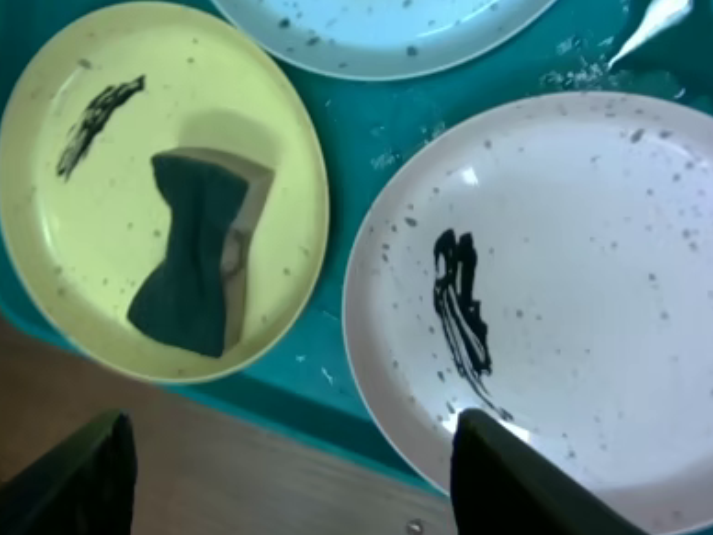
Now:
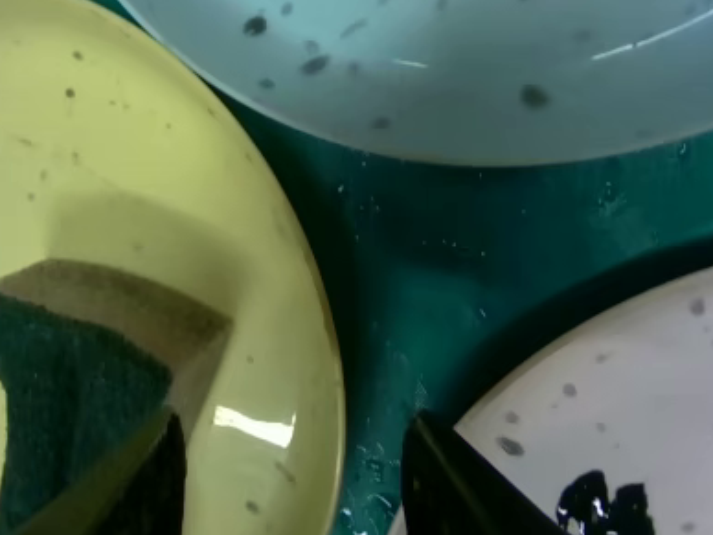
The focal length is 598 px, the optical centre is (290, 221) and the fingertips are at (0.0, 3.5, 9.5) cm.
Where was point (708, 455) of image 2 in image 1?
[497, 214]
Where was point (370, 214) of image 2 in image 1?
[341, 112]
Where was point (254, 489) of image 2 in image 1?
[287, 261]
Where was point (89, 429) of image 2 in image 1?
[209, 210]
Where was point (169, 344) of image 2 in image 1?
[245, 173]
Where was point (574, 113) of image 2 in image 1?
[427, 56]
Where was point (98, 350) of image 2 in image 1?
[215, 173]
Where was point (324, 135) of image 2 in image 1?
[318, 70]
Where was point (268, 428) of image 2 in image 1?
[293, 227]
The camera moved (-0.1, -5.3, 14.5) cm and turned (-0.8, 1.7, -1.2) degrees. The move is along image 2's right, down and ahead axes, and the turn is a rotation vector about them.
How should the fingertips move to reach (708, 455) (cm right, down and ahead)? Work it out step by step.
Match in image 1: (497, 214)
Lens distortion: small
Without the rotation = (497, 214) rotated by (0.8, -1.7, 1.2) degrees = (478, 210)
Parallax in y = 210 - 455 = -245 px
Pixels from centre = 210 - 221 = -11 px
Depth = (focal length · move down - pixels from centre · move ahead) / parallax = (598 · (-5.3) - (-11) · 14.5) / (-245) = (-3169.4 - (-159.5)) / (-245) = -3009.9 / (-245) = 12.3 cm
Right of the camera = (x - centre x) · depth / focal length = (708 - 290) · 12.3 / 598 = 8.6 cm
Down from the camera = (y - centre y) · depth / focal length = (455 - 221) · 12.3 / 598 = 4.8 cm
Offset = (right, down, depth) - fingertips = (8.6, 4.8, 12.3) - (0.0, 3.5, 9.5) = (8.6, 1.3, 2.8) cm
Between the fingers? no
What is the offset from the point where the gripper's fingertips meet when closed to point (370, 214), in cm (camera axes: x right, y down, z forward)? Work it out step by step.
Match in image 1: (341, 112)
Lens distortion: small
Without the rotation = (341, 112) rotated by (0.8, -1.7, 1.2) degrees = (326, 105)
Parallax in y = 105 - 214 = -109 px
Pixels from centre = 105 - 221 = -116 px
Depth = (focal length · move down - pixels from centre · move ahead) / parallax = (598 · (-5.3) - (-116) · 14.5) / (-109) = (-3169.4 - (-1682)) / (-109) = -1487.4 / (-109) = 13.6 cm
Right of the camera = (x - centre x) · depth / focal length = (370 - 290) · 13.6 / 598 = 1.8 cm
Down from the camera = (y - centre y) · depth / focal length = (214 - 221) · 13.6 / 598 = -0.2 cm
Offset = (right, down, depth) - fingertips = (1.8, -0.2, 13.6) - (0.0, 3.5, 9.5) = (1.8, -3.7, 4.1) cm
Between the fingers? no
